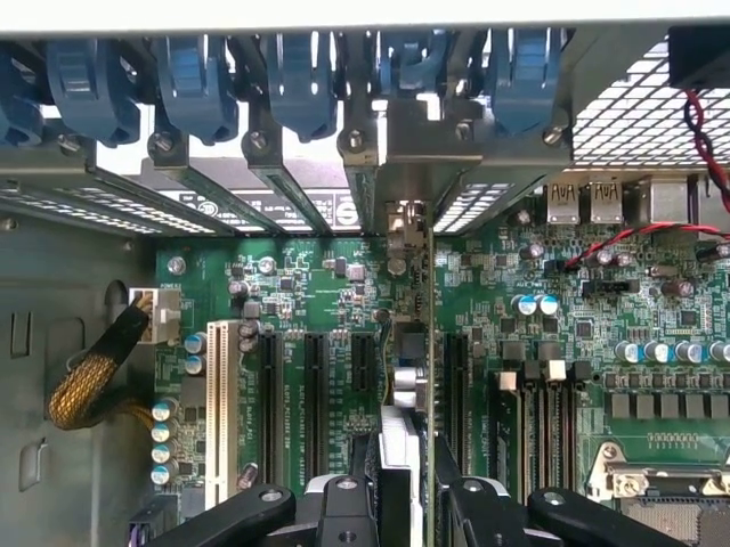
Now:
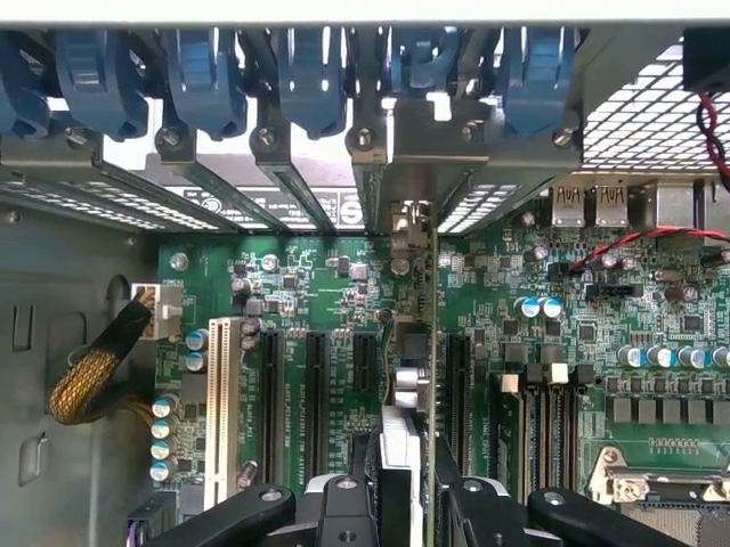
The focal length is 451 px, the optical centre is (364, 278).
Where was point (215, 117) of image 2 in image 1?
[206, 122]
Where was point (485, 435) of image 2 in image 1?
[484, 433]
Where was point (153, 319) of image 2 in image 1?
[151, 323]
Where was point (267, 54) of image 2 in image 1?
[257, 58]
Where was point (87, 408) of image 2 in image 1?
[86, 413]
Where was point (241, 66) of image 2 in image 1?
[231, 71]
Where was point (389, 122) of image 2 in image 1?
[380, 123]
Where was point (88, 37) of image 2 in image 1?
[78, 45]
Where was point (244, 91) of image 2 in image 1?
[235, 96]
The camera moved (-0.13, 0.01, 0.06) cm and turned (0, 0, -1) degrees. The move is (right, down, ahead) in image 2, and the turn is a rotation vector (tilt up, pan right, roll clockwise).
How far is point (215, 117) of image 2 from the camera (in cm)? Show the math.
Same point in image 1: (206, 122)
Lens distortion: small
With the camera's turn undone = (206, 122) rotated by (0, 0, 1) degrees = (209, 119)
Shift in x = 209 − 215 = -6 px, too small to triangulate
Estimated depth ≈ 8.4 cm
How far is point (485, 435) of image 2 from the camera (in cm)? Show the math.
Same point in image 1: (484, 433)
Lens distortion: small
With the camera's turn undone = (484, 433) rotated by (0, 0, 1) degrees = (481, 435)
Shift in x = 481 − 485 = -4 px, too small to triangulate
Estimated depth ≈ 19.8 cm
